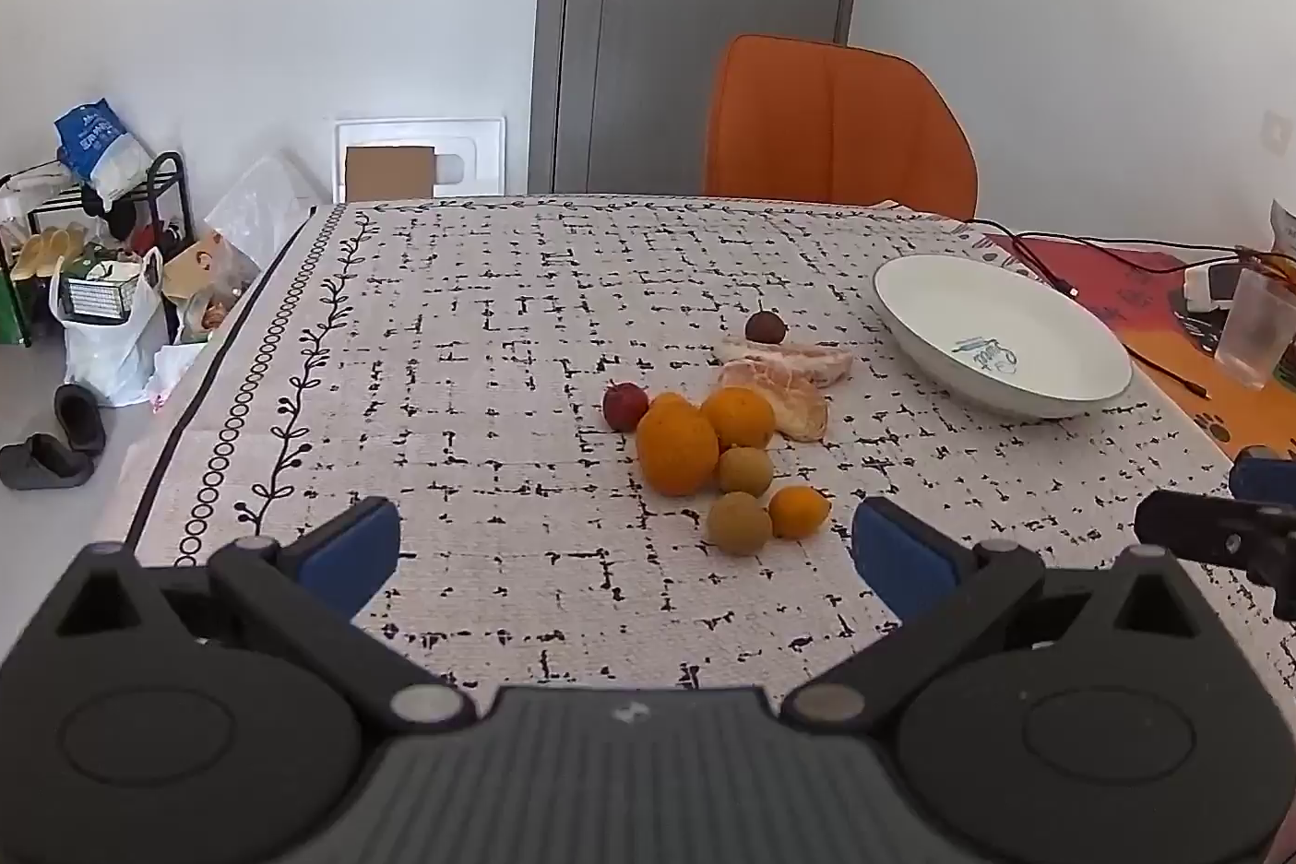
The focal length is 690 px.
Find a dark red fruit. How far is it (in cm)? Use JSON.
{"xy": [766, 329], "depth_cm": 43.7}
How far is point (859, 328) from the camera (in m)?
0.48
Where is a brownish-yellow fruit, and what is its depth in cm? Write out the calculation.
Pixel: (736, 521)
Endpoints: (713, 504), (763, 544)
Size in pixels = sqrt((763 - 713)^2 + (544 - 504)^2) = 64 px
Real size ≈ 2.8 cm
Distance from the camera = focal length * real size / size in pixels = 690 * 2.8 / 64 = 30.2 cm
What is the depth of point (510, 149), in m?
1.82
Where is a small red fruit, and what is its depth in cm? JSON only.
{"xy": [624, 405], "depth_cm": 35.4}
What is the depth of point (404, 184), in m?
1.75
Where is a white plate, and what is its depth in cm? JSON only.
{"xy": [992, 334], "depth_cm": 48.6}
